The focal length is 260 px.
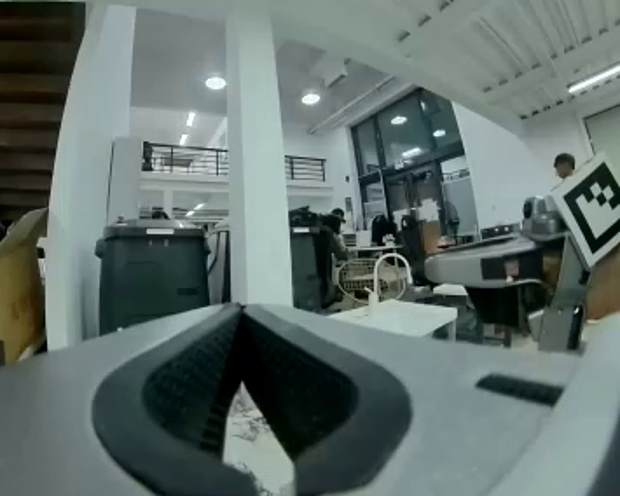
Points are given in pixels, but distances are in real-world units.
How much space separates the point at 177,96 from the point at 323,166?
445.7cm

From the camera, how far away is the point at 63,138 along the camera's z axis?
2.604 feet

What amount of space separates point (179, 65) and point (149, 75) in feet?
2.577

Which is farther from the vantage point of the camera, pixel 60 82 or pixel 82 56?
pixel 60 82

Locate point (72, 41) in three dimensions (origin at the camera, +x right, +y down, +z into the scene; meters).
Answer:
(-1.640, -1.408, 0.978)

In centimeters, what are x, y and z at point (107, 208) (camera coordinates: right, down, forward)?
(-170.2, -25.9, 180.2)

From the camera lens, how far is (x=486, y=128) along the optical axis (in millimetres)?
5007

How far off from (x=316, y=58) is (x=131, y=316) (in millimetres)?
5662

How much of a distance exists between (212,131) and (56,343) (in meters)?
6.899

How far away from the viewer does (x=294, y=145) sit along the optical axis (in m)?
6.939

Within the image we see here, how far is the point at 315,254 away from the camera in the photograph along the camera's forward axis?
1.821 metres

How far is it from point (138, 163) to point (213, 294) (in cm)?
140.4

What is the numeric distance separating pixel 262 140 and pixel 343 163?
6533 millimetres

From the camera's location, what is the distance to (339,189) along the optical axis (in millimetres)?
7307

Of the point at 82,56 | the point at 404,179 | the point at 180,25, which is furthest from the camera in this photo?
the point at 404,179

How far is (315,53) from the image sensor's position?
450.4 centimetres

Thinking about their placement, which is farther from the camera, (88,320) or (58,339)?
(88,320)

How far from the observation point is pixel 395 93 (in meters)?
5.842

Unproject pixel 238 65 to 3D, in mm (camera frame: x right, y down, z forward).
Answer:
(-328, -913, 1077)

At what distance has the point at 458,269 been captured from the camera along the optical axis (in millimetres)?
239

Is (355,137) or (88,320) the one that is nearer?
(88,320)

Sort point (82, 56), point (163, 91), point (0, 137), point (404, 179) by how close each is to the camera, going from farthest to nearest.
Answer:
point (404, 179)
point (163, 91)
point (0, 137)
point (82, 56)

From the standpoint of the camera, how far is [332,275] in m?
2.189
